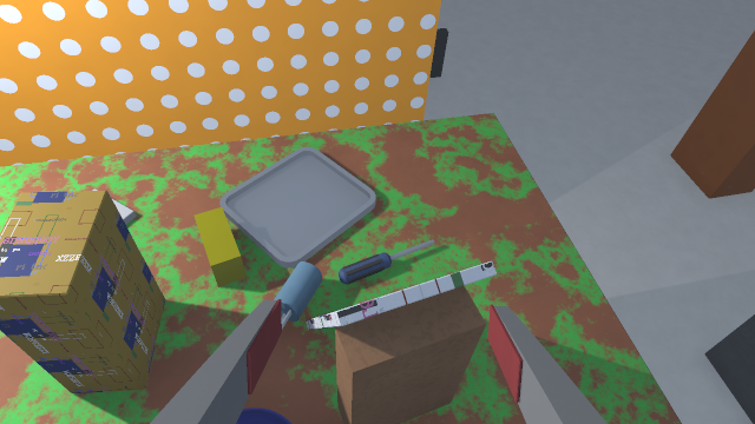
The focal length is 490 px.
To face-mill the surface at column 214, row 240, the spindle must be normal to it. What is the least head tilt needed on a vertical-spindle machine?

0°

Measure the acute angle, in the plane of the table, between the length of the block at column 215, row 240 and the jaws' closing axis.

62°

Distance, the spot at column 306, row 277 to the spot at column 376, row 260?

3 in

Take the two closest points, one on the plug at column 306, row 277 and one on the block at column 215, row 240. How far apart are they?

2 in

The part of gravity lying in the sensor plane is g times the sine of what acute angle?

41°

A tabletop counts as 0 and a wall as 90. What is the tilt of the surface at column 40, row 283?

0°

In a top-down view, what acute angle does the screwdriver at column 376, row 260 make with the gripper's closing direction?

29°

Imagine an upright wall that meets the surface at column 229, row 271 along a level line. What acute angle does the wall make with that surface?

0°

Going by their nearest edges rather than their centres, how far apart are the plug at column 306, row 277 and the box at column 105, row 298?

4 in

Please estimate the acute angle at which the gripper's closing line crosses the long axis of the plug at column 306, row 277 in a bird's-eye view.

68°

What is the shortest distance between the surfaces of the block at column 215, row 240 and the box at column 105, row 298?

2 in

